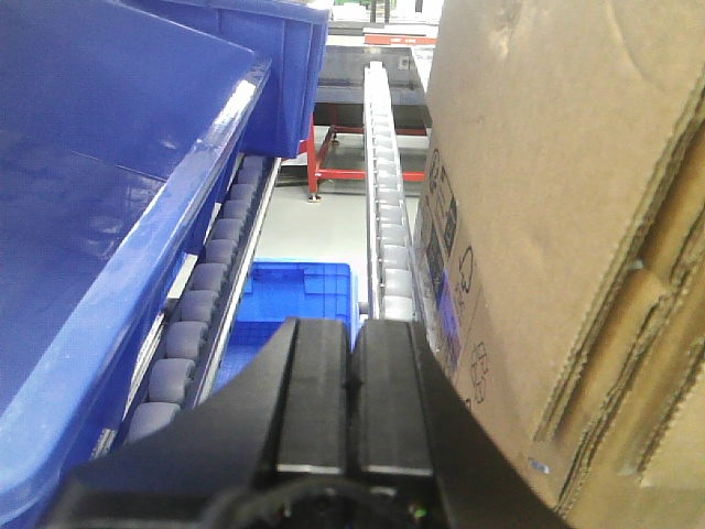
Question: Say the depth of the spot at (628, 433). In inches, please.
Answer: 6.3 in

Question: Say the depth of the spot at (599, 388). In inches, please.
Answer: 6.4 in

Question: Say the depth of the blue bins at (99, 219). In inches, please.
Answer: 18.3 in

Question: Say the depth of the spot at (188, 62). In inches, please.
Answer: 19.6 in

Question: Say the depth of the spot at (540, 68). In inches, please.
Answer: 7.8 in

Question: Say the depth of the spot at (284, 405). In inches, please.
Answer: 3.4 in

